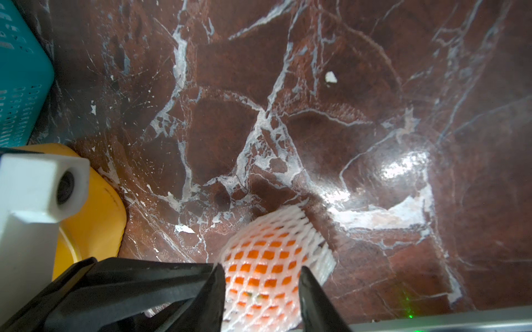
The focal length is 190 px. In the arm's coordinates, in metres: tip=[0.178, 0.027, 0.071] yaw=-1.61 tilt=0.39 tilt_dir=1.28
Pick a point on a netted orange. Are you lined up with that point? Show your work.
Netted orange: at (259, 256)
Going straight down, the gripper lands at: (289, 208)
Offset right in the image ≈ -0.011 m
Offset up in the image ≈ -0.015 m
Image right, in the arm's axes = (cos(yaw), sin(yaw)) = (cos(-1.61), sin(-1.61)) = (-0.039, -0.999)
Image up, in the arm's axes = (-sin(yaw), cos(yaw)) = (0.999, -0.039)
Move = offset right * image right + offset up * image up = -0.011 * (-0.039, -0.999) + (-0.015) * (0.999, -0.039) = (-0.015, 0.012) m
Target = tip + move = (0.178, 0.027) + (-0.015, 0.012) = (0.163, 0.039) m
Length of the move = sqrt((-0.015)^2 + 0.012^2) = 0.019 m
Lined up (within 0.02 m)? 0.019 < 0.02, so yes
